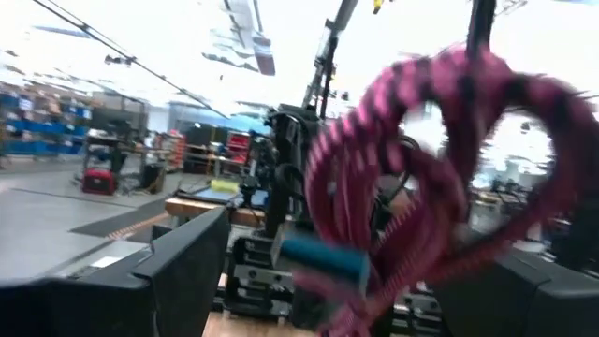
Operator: Tell me how far into the scene the spot at column 470, row 296 sits, measured from the camera. I need it in centimetres.
Robot: 8
Operator: Given the spot at column 124, row 67 and the spot at column 98, row 284, return the one farther from the camera.
Robot: spot at column 124, row 67
Operator: Is it more than 15 centimetres from the camera to the spot at column 199, row 270? (yes/no)
Robot: No.
Operator: Camera distance of the spot at column 243, row 78? I need it in centimetres.
Robot: 523
